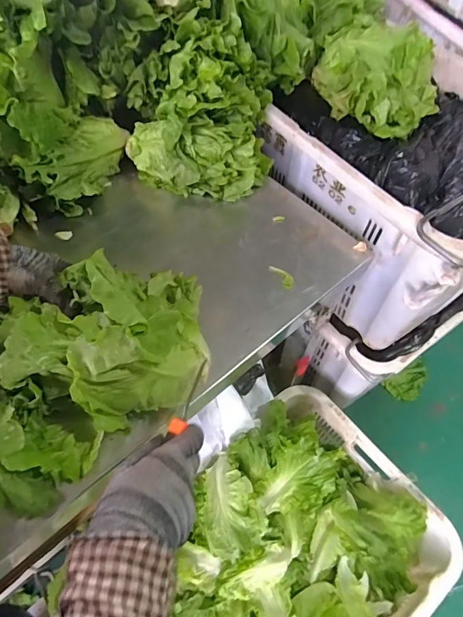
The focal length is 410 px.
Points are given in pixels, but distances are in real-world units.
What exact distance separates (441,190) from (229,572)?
2.332 feet

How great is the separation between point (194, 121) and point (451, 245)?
1.364ft

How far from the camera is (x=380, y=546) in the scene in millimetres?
825

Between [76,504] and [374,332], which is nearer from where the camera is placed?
[76,504]

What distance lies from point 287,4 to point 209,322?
600 millimetres

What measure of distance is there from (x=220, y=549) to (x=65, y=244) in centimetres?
54.2

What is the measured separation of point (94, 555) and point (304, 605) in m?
0.58

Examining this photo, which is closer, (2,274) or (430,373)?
(2,274)

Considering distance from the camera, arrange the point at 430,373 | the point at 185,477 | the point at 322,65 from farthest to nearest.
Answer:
the point at 430,373, the point at 322,65, the point at 185,477

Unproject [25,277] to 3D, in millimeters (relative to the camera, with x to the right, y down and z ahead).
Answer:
(-222, -33, 443)

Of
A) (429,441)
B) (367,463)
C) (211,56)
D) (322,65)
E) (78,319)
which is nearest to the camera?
(78,319)

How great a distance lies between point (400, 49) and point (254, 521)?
2.844 feet

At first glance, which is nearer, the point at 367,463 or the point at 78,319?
the point at 78,319

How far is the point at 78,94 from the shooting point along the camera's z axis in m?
0.63

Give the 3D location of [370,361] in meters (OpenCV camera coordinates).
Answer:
(0.285, 0.109, 0.844)

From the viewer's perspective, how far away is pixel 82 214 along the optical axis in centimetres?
64.4

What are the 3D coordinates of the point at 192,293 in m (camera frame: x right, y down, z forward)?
(-0.048, -0.019, 0.502)

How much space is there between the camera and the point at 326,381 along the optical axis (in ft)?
3.44

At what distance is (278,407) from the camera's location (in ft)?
2.61

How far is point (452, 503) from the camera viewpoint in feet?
4.02

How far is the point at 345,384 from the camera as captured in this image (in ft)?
3.18

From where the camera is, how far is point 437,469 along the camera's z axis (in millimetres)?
1249

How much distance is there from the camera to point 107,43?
643 millimetres
